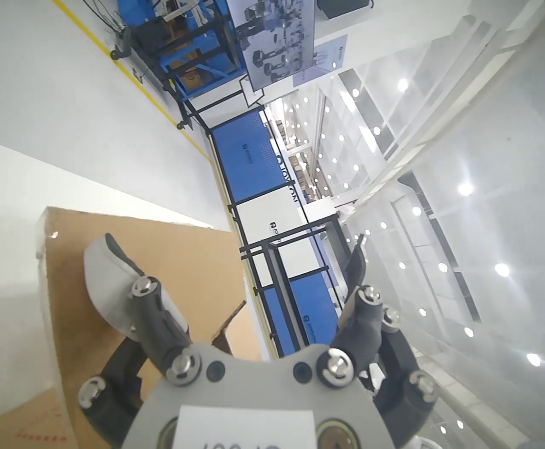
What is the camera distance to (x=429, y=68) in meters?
4.940

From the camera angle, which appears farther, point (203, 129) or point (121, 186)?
point (203, 129)

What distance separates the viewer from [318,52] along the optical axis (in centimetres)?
287.7

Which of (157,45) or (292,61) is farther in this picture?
(292,61)

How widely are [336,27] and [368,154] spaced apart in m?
4.075

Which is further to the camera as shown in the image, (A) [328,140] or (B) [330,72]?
(A) [328,140]

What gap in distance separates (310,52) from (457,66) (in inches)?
212.20

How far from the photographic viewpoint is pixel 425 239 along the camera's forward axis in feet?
18.980

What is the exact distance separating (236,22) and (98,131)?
1.616m

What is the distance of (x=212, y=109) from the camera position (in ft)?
10.884

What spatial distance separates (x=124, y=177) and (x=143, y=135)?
2.027ft

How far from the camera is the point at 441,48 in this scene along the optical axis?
4.528m

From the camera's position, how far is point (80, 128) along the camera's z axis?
1108 mm

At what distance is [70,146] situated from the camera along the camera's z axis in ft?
3.313

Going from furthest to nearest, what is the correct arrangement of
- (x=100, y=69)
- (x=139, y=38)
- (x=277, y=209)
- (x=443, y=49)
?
(x=443, y=49) > (x=277, y=209) > (x=139, y=38) > (x=100, y=69)

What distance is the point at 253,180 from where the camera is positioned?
11.167 ft

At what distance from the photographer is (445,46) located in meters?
4.462

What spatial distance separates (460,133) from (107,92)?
25.806 ft

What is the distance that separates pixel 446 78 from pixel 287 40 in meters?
5.634

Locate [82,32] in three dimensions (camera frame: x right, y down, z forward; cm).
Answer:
(-132.0, -145.5, 132.1)

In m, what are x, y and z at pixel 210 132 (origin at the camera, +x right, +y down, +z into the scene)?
(-0.901, -1.734, 3.667)

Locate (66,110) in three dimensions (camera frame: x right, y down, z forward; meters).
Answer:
(-1.077, -0.652, 1.040)

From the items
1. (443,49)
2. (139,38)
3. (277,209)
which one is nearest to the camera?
(139,38)
